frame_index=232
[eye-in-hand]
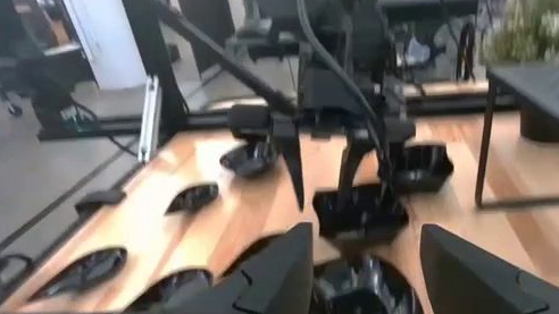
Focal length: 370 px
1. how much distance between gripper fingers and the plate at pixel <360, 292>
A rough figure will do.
The gap is 194 millimeters.
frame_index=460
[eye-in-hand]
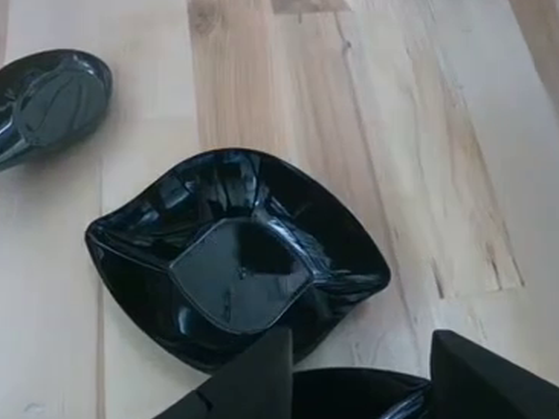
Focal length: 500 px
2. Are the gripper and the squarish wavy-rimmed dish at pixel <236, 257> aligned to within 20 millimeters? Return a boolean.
False
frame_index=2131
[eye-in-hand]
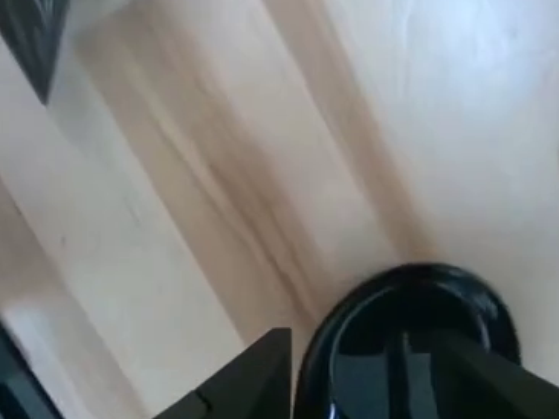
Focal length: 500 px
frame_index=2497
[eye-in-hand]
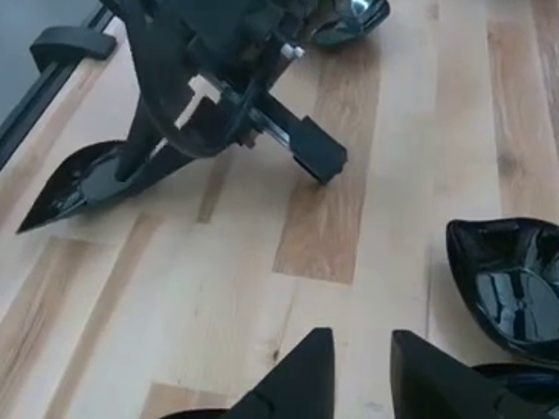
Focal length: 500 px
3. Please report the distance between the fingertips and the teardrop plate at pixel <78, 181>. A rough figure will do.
About 252 millimeters from the teardrop plate at pixel <78, 181>.
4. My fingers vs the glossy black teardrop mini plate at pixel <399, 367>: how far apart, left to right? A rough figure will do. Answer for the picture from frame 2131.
About 9 millimeters right.
